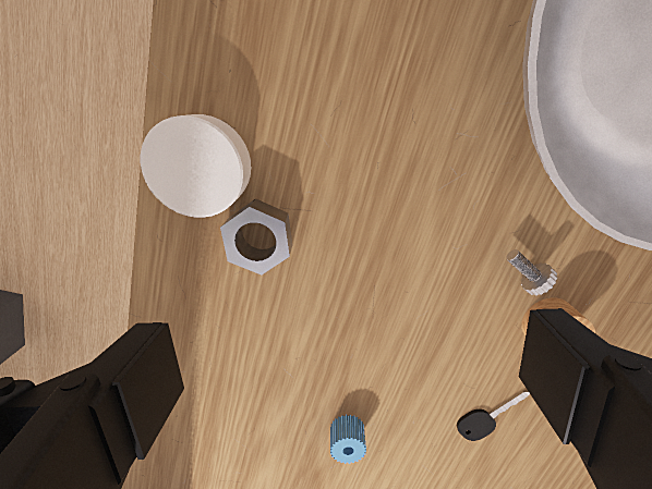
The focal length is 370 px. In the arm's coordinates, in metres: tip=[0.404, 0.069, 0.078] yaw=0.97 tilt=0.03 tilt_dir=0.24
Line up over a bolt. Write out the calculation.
Bolt: at (533, 274)
Going straight down, the gripper lands at: (341, 231)
Gap right in the picture ≈ 0.106 m
Gap up in the picture ≈ -0.026 m
Picture right, in the arm's axes = (cos(yaw), sin(yaw)) = (cos(0.97), sin(0.97)) = (0.565, 0.825)
Picture up, in the arm's axes = (-sin(yaw), cos(yaw)) = (-0.825, 0.565)
Move = gap right × picture right + gap up × picture up = 0.106 × (0.565, 0.825) + (-0.026) × (-0.825, 0.565) = (0.081, 0.073) m
Goal = tip + move = (0.404, 0.069) + (0.081, 0.073) = (0.485, 0.142) m
Distance to move = √(0.081² + 0.073²) = 0.109 m
Lined up before the move (within 0.02 m)? 0.109 ≥ 0.02, so no
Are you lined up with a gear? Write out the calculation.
Gear: at (348, 439)
Going straight down, the gripper lands at: (341, 231)
Gap right in the picture ≈ 0.000 m
Gap up in the picture ≈ -0.136 m
Picture right, in the arm's axes = (cos(yaw), sin(yaw)) = (cos(0.97), sin(0.97)) = (0.565, 0.825)
Picture up, in the arm's axes = (-sin(yaw), cos(yaw)) = (-0.825, 0.565)
Move = gap right × picture right + gap up × picture up = 0.000 × (0.565, 0.825) + (-0.136) × (-0.825, 0.565) = (0.112, -0.077) m
Goal = tip + move = (0.404, 0.069) + (0.112, -0.077) = (0.516, -0.008) m
Distance to move = √(0.112² + (-0.077)²) = 0.136 m
Lined up (within 0.02 m)? 0.136 ≥ 0.02, so no
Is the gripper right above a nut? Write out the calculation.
Nut: at (250, 253)
Going straight down, the gripper lands at: (341, 231)
Gap right in the picture ≈ -0.049 m
Gap up in the picture ≈ -0.007 m
Picture right, in the arm's axes = (cos(yaw), sin(yaw)) = (cos(0.97), sin(0.97)) = (0.565, 0.825)
Picture up, in the arm's axes = (-sin(yaw), cos(yaw)) = (-0.825, 0.565)
Move = gap right × picture right + gap up × picture up = -0.049 × (0.565, 0.825) + (-0.007) × (-0.825, 0.565) = (-0.022, -0.044) m
Goal = tip + move = (0.404, 0.069) + (-0.022, -0.044) = (0.382, 0.025) m
Distance to move = √((-0.022)² + (-0.044)²) = 0.049 m
Lined up (within 0.02 m)? 0.049 ≥ 0.02, so no
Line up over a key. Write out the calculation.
Key: at (484, 419)
Going straight down, the gripper lands at: (341, 231)
Gap right in the picture ≈ 0.097 m
Gap up in the picture ≈ -0.143 m
Picture right, in the arm's axes = (cos(yaw), sin(yaw)) = (cos(0.97), sin(0.97)) = (0.565, 0.825)
Picture up, in the arm's axes = (-sin(yaw), cos(yaw)) = (-0.825, 0.565)
Move = gap right × picture right + gap up × picture up = 0.097 × (0.565, 0.825) + (-0.143) × (-0.825, 0.565) = (0.173, -0.001) m
Goal = tip + move = (0.404, 0.069) + (0.173, -0.001) = (0.577, 0.068) m
Distance to move = √(0.173² + (-0.001)²) = 0.173 m
Lined up before the move (within 0.02 m)? 0.173 ≥ 0.02, so no
